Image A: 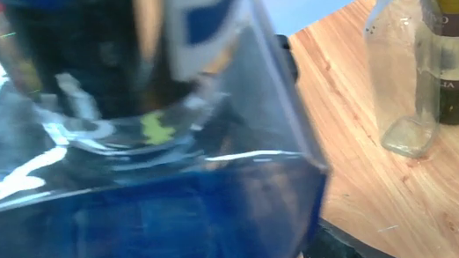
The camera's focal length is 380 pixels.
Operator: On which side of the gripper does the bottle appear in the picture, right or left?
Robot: right
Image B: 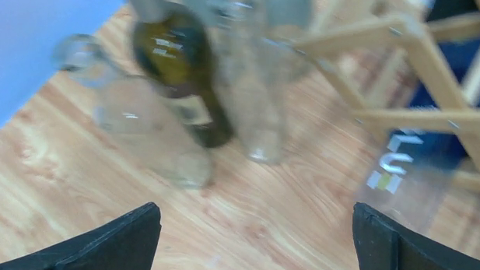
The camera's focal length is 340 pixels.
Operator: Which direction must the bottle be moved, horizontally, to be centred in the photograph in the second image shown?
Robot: right
